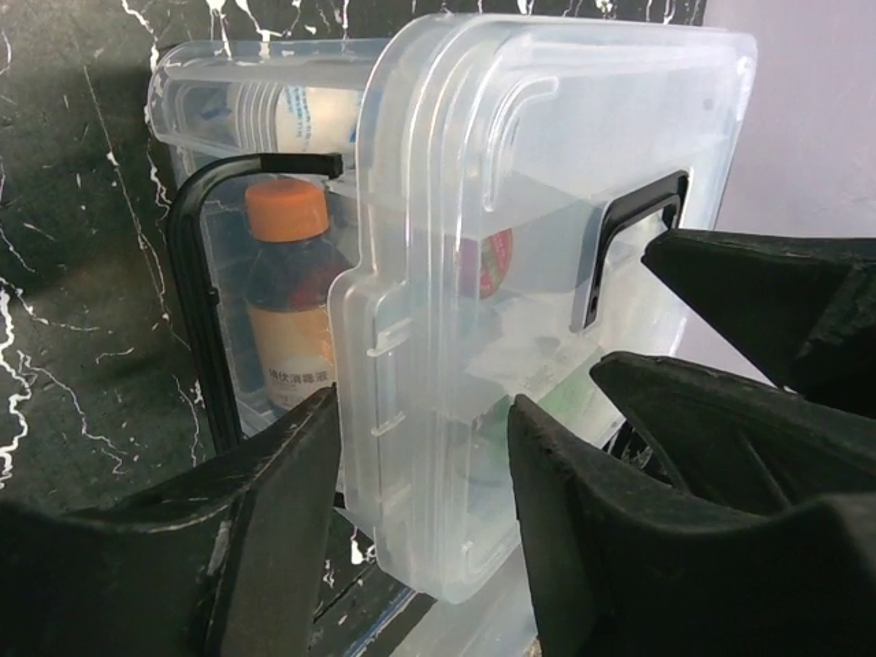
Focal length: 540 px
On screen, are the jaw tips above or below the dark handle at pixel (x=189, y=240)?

Below.

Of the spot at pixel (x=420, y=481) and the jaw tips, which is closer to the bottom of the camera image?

The spot at pixel (x=420, y=481).

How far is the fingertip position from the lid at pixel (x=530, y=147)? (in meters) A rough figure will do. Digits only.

0.07

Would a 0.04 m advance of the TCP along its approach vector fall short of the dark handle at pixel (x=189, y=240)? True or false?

False.

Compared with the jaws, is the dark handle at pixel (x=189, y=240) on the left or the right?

left

